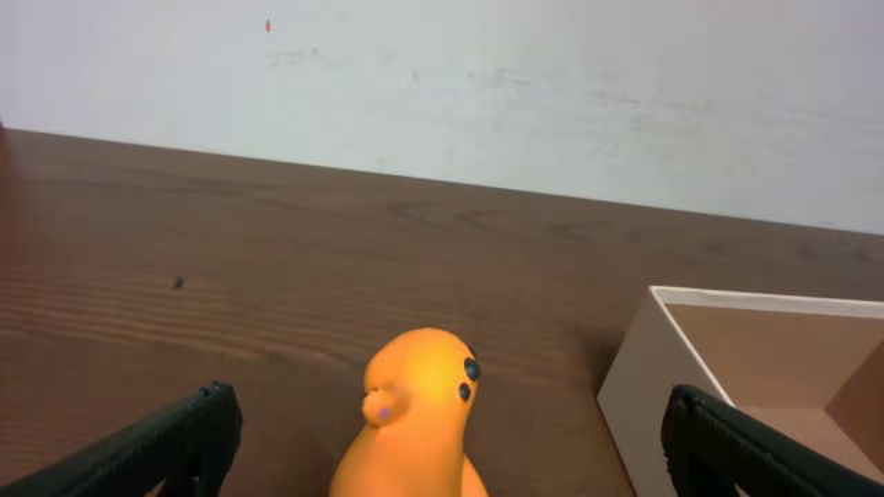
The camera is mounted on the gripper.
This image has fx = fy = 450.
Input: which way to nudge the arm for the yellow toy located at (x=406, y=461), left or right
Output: left
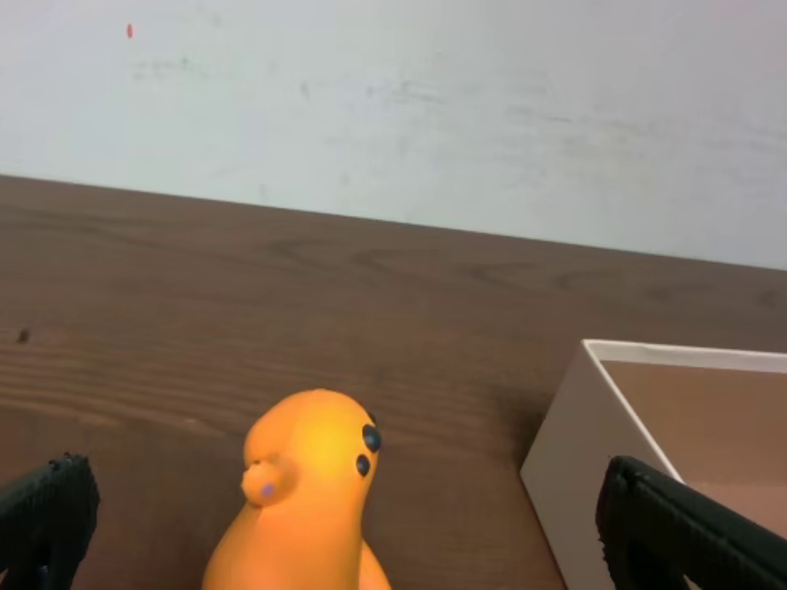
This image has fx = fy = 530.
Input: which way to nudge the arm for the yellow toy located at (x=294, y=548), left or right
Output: left
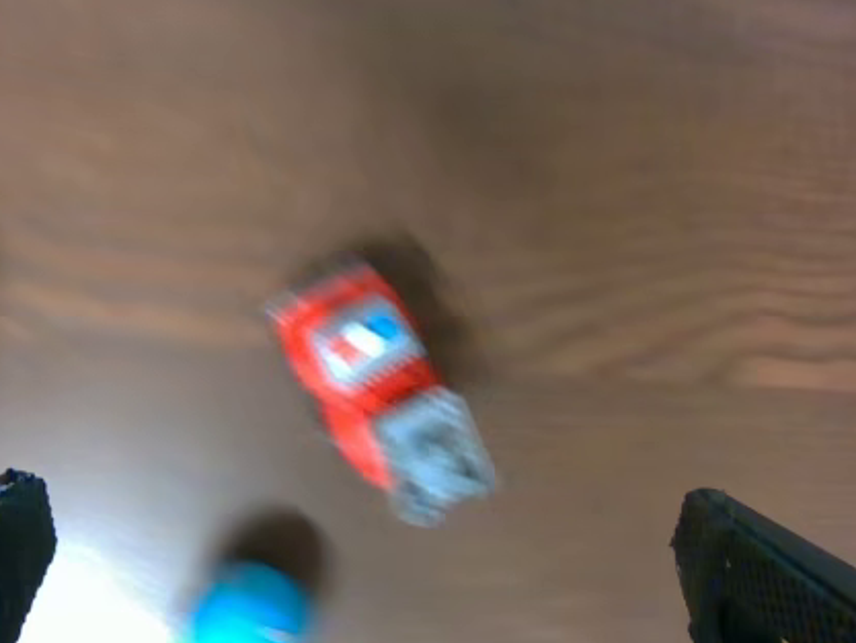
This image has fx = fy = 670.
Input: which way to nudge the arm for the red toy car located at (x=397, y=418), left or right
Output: right
